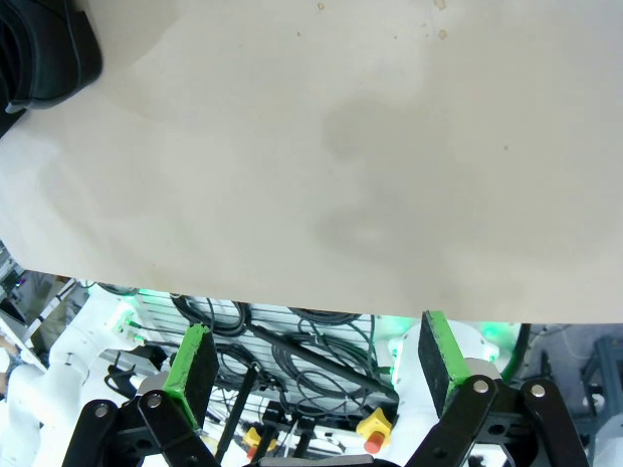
Between the point at [173, 130] and the point at [346, 77], the one that lies farther from the camera is the point at [173, 130].
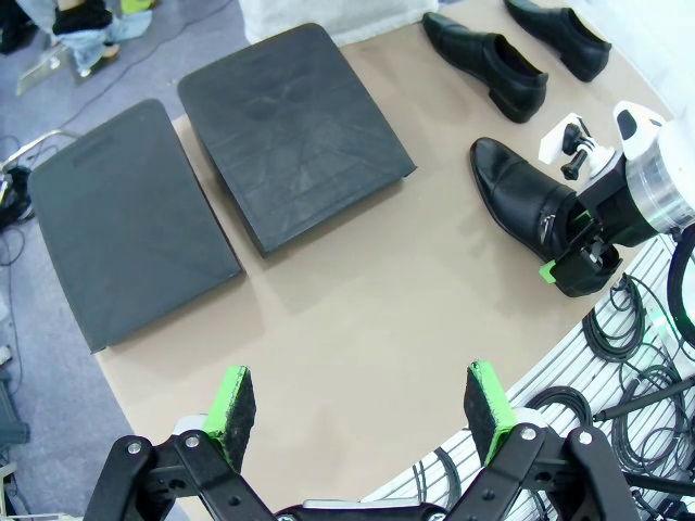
Between the point at [509, 93] and the stand at [294, 130], the one that lies farther from the camera is the point at [509, 93].
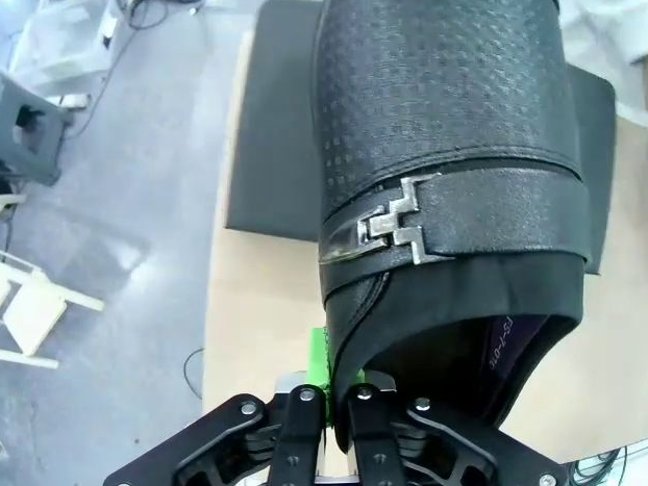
Between the desk at [256, 320] and the silver buckle at [396, 226], the one that lies farther from the camera is the desk.
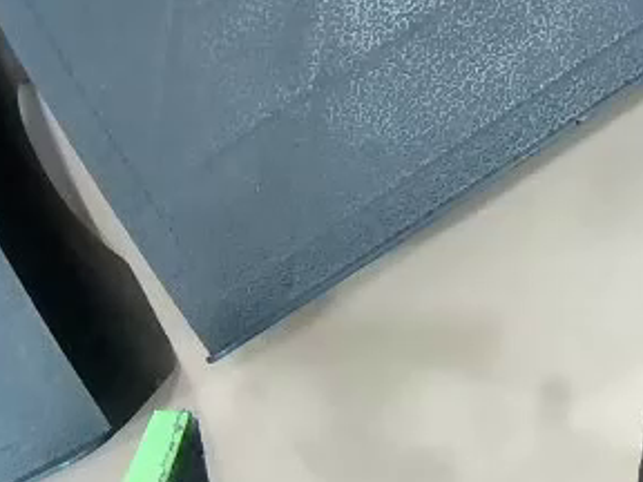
Between the point at [472, 50] and the point at [615, 469], the one that lies farther from the camera is the point at [615, 469].
